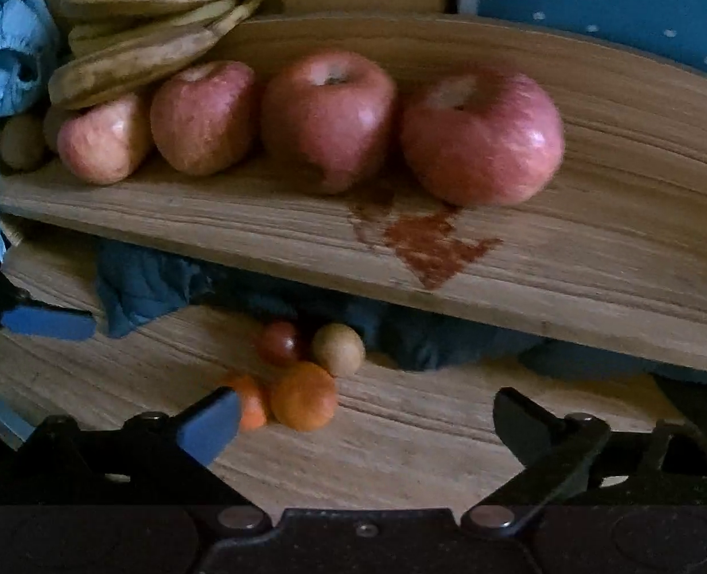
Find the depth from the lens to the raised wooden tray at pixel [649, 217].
170 mm
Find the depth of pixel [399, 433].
195 mm
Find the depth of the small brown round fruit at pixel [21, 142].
255 mm
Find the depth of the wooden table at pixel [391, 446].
192 mm
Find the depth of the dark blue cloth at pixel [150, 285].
234 mm
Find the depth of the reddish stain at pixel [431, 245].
176 mm
